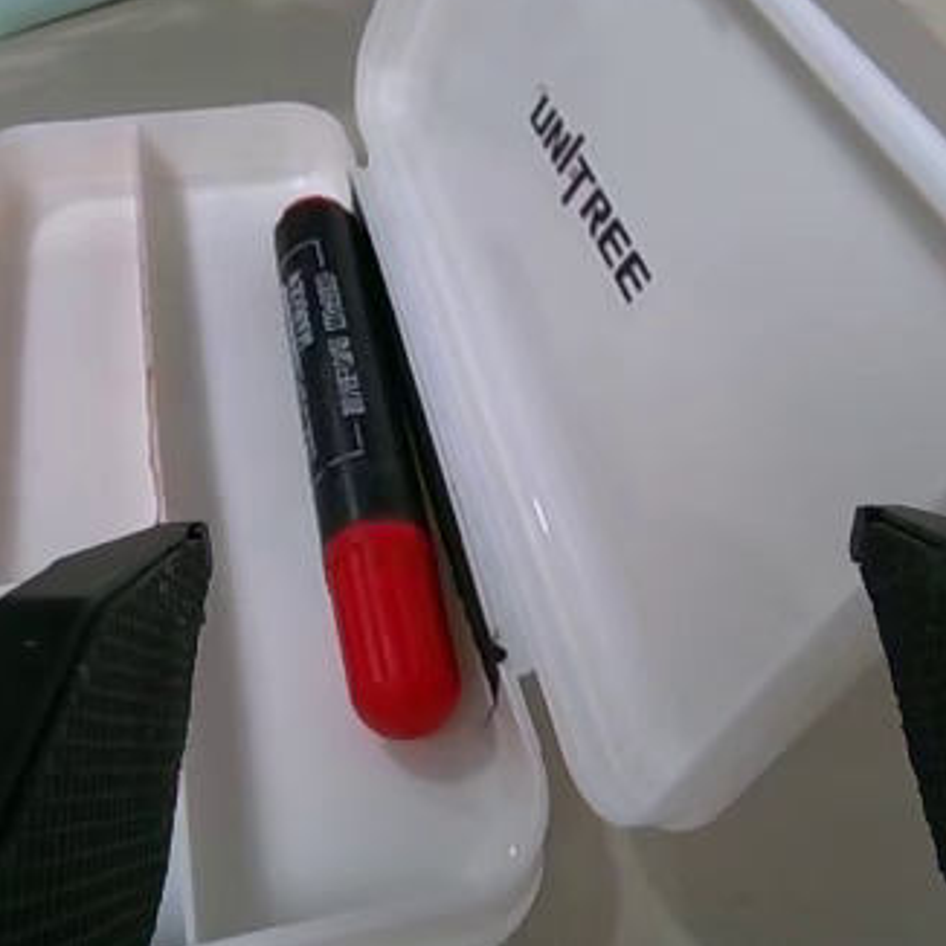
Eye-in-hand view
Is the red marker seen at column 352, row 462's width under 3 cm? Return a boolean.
True
